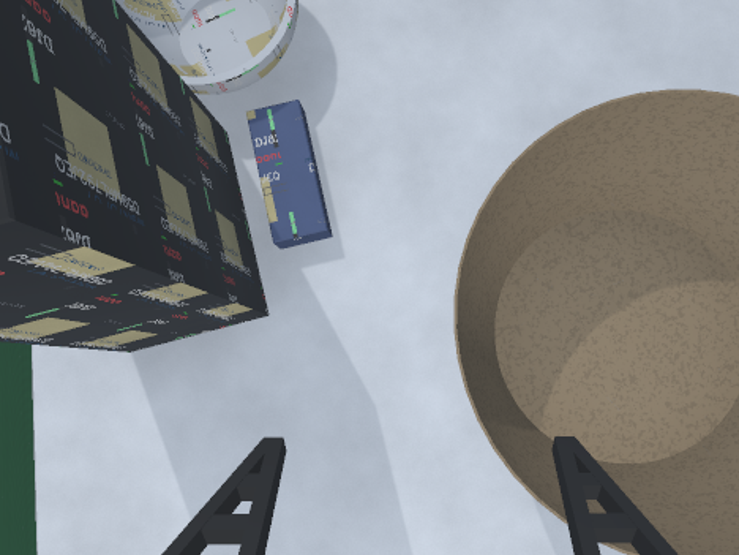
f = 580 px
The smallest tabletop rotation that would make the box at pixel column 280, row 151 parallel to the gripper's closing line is 77°.
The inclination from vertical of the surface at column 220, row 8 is 90°.
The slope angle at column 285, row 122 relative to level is 0°.
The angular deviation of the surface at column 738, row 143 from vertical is 13°.
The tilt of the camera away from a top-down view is 12°.
